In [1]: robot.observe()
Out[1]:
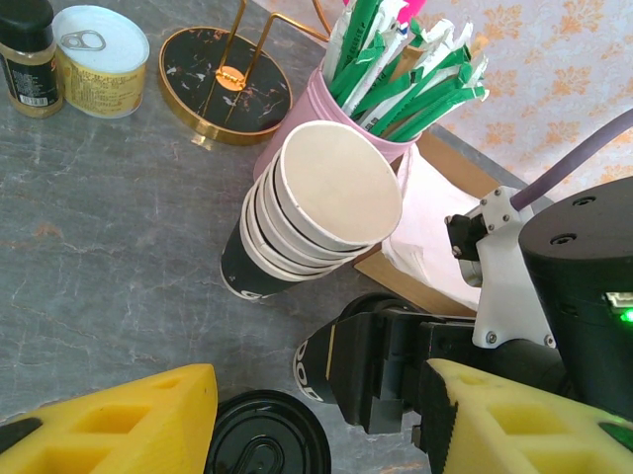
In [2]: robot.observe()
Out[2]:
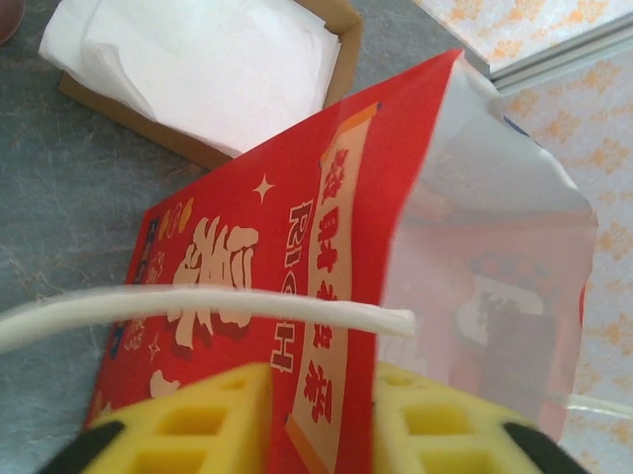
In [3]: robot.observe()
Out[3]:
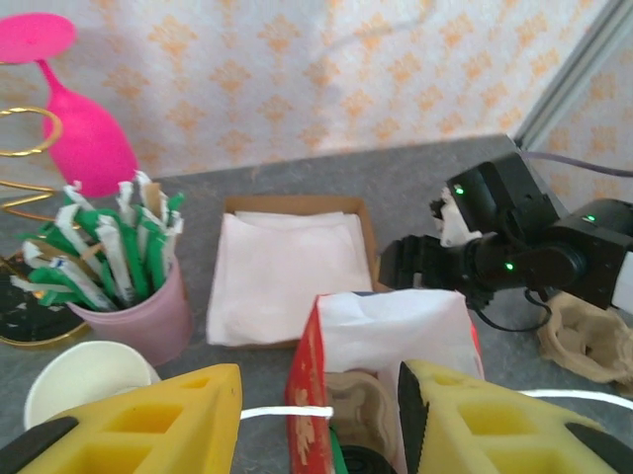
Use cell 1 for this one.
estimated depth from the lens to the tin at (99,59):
0.328 m
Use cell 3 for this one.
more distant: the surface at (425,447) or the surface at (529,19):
the surface at (529,19)
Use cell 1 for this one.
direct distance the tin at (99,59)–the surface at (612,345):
0.389 m
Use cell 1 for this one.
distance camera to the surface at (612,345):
0.098 m
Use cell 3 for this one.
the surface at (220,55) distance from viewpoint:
0.541 m
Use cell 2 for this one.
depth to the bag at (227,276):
0.158 m
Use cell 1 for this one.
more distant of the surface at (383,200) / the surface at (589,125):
the surface at (589,125)
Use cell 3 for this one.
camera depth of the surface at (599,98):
0.701 m
